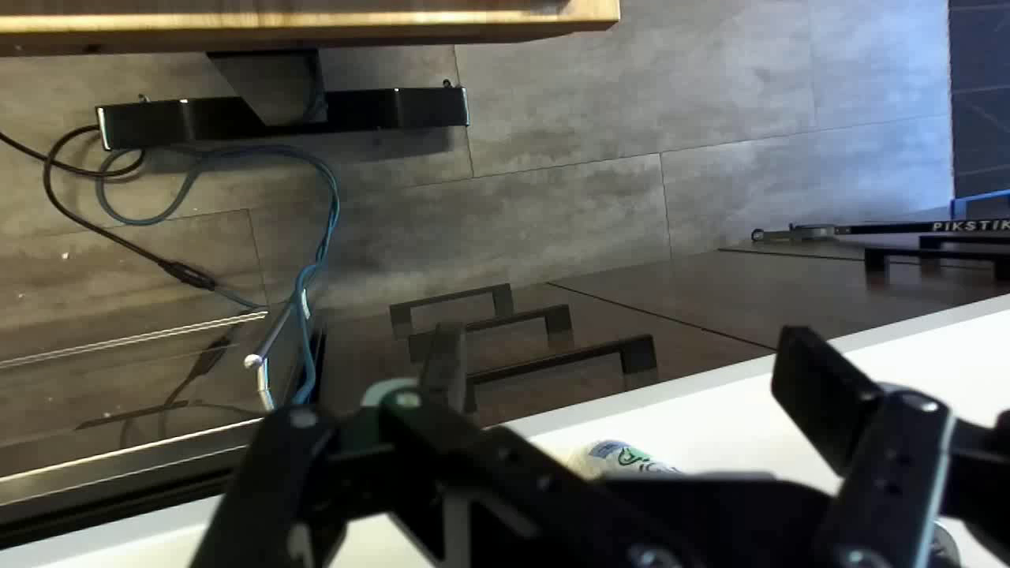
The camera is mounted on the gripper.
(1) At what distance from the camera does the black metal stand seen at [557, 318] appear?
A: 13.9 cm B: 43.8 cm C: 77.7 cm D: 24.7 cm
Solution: C: 77.7 cm
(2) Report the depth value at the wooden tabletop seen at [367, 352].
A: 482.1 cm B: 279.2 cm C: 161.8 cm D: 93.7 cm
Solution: D: 93.7 cm
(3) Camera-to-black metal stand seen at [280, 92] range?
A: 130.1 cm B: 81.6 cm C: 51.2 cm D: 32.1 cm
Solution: B: 81.6 cm
